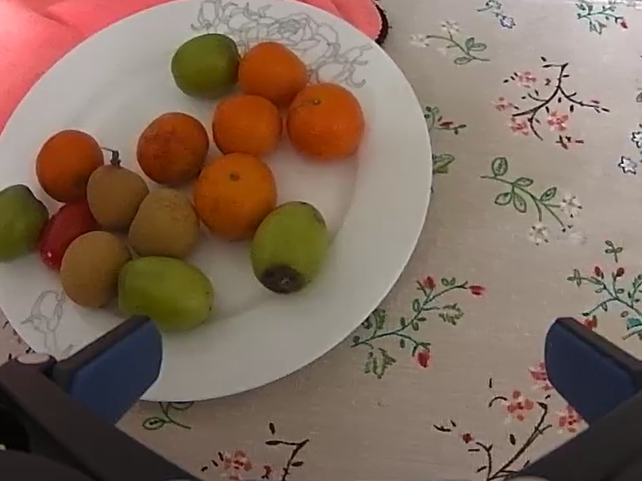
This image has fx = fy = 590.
1. Should the operator aim the camera further right or left to push the fruit at pixel 209,177 out of the frame sooner?
right
2. If the fruit at pixel 209,177 were shoved to the right across the picture, would it head toward the edge or the middle?
the middle
